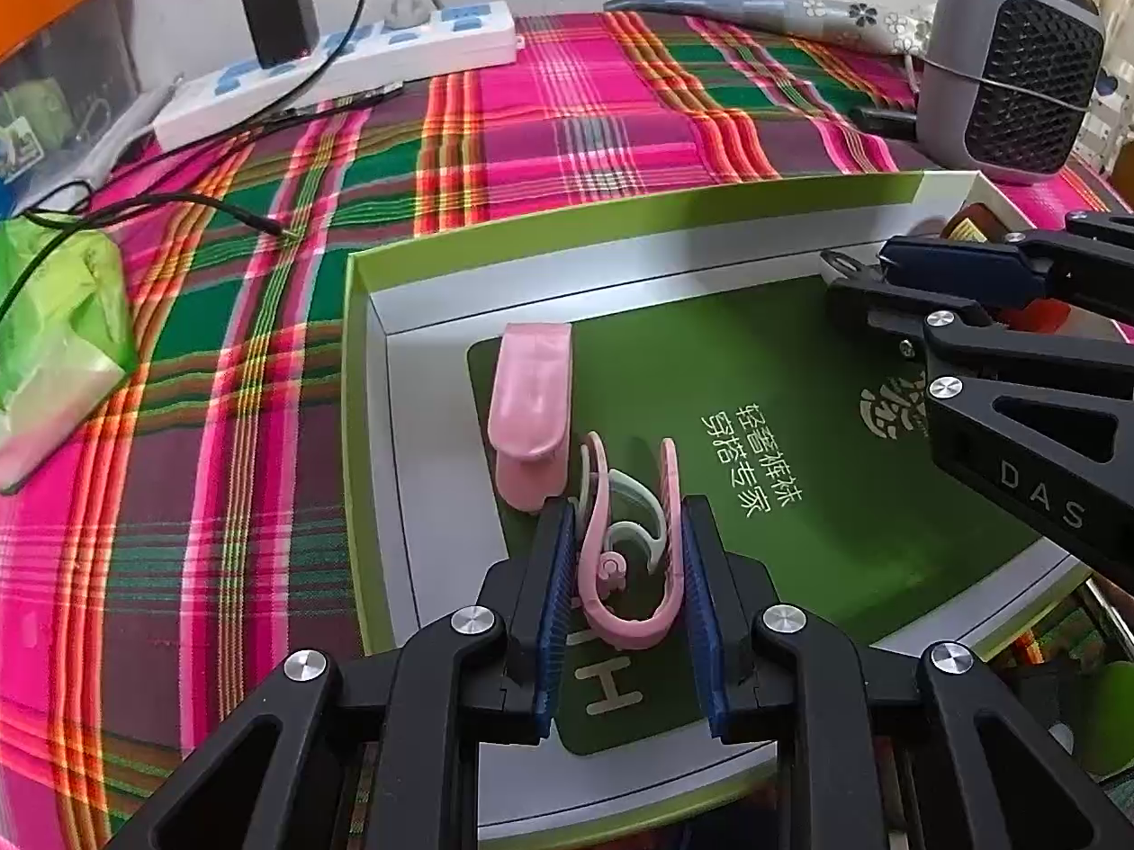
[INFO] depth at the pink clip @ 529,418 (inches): 4.7
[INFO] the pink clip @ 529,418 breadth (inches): 0.7
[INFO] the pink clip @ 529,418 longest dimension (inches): 1.8
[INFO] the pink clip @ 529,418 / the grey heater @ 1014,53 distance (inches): 10.9
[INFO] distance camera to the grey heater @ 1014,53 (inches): 7.3
